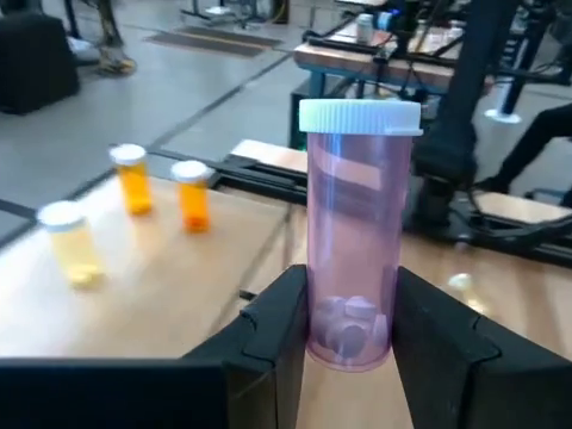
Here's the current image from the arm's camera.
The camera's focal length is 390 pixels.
If motion from the cap at [330, 117]'s position to the pale yellow bottle at [62, 221]'s position continued one more equal step, would it end up to the left or right of the pale yellow bottle at [62, 221]?
a: left
b: right
a
If the lens is focused on the cap at [330, 117], should I tell the photographer to turn the focus farther or nearer to sharpen the orange bottle at [190, 172]?
a: nearer
b: farther
b
Counting sideways only, which of the pale yellow bottle at [62, 221] or the orange bottle at [190, 172] sits farther from the right side of the frame?
a: the orange bottle
b: the pale yellow bottle
b
If I drag the cap at [330, 117] straight away from the orange bottle at [190, 172], which way does it move in the image, right or left?
a: left
b: right
b
To touch the cap at [330, 117], would the camera have to travel farther than the pale yellow bottle at [62, 221] is from it?
a: no
b: yes
a
Held up at the same distance, which would hide a smaller area of the wall behind it, the pale yellow bottle at [62, 221] or the cap at [330, 117]?
a: the cap
b: the pale yellow bottle
a
